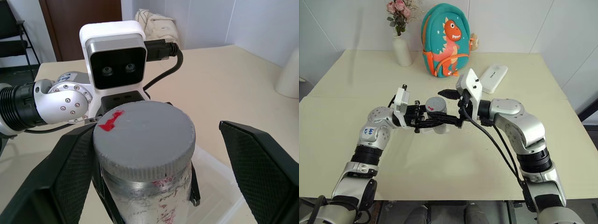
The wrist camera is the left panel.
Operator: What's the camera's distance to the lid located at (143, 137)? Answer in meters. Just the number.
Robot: 0.081
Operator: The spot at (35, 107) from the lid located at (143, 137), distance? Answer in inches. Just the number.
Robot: 7.0
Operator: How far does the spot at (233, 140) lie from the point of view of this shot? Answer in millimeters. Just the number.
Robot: 89
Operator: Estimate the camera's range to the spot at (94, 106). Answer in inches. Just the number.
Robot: 7.1
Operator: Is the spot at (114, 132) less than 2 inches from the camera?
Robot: No.
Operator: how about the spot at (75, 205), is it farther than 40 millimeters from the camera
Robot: Yes.
